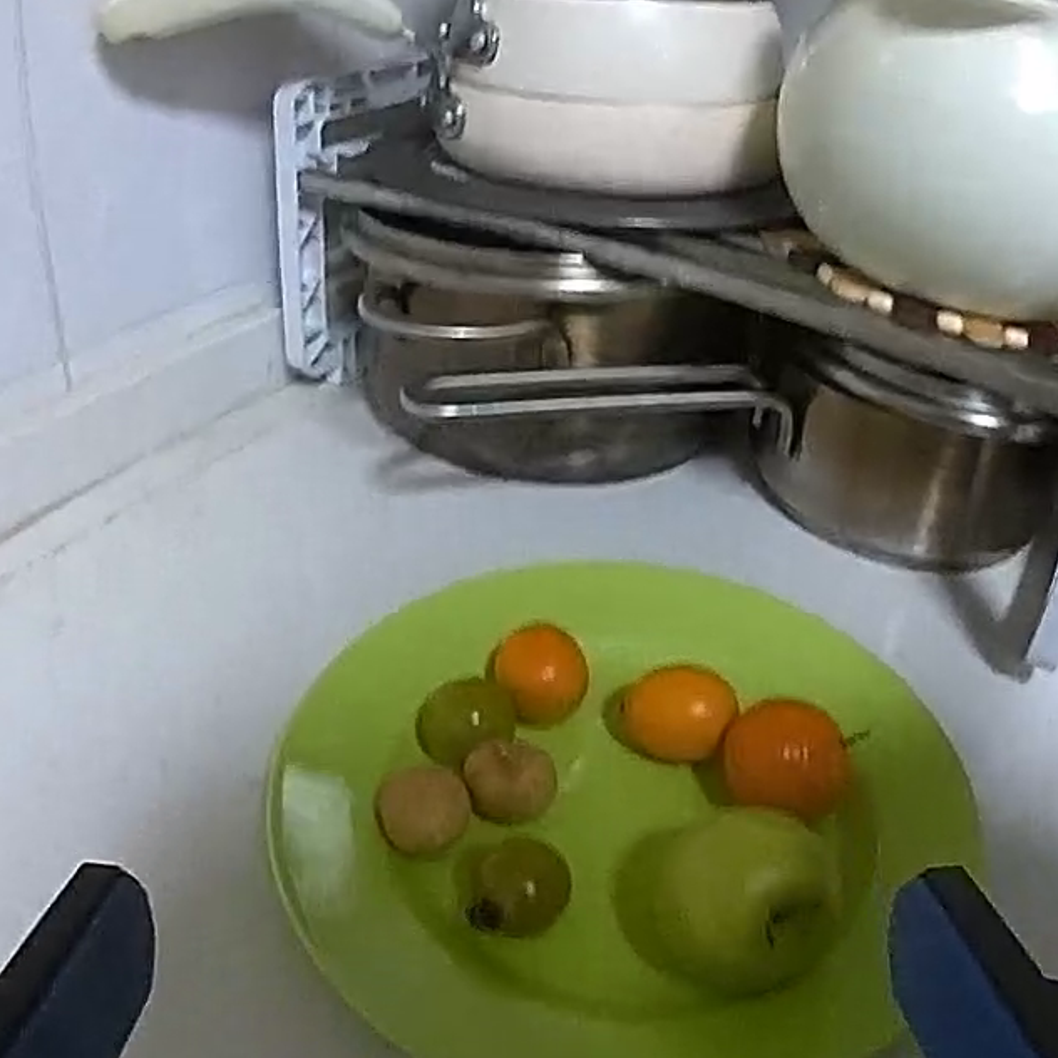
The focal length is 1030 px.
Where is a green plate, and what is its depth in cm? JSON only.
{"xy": [564, 1022], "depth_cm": 25.6}
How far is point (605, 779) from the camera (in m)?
0.34
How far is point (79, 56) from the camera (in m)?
0.37
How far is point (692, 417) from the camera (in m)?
0.48
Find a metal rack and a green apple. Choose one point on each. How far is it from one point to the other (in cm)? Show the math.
Metal rack: at (350, 136), depth ≈ 47.8 cm
Green apple: at (742, 908), depth ≈ 24.9 cm
Gap across the image ≈ 34.1 cm
Depth gap = 47.8 − 24.9 = 22.9 cm
Distance = √(gap across the image² + depth gap²) = √(34.1² + 22.9²) = 41.1 cm
